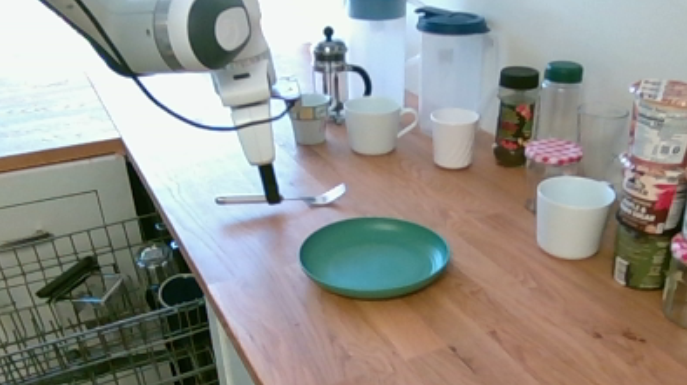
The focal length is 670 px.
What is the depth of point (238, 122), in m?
0.856
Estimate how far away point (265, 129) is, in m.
0.864
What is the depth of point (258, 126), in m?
0.861
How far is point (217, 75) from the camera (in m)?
0.871
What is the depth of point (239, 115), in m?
0.856
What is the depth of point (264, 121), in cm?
86.0
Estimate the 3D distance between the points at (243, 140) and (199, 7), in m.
0.168
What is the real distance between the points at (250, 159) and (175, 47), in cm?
16.5
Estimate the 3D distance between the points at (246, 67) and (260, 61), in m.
0.021
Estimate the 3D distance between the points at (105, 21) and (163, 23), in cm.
7.5
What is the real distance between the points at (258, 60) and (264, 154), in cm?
12.2
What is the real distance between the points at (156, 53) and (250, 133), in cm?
14.4
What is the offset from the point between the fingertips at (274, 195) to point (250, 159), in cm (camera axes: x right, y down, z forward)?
-0.7, -2.7, -14.3
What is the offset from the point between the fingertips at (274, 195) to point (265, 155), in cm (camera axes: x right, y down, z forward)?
1.3, -3.2, -14.2
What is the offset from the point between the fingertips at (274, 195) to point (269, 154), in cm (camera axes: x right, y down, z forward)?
1.8, -3.4, -14.2
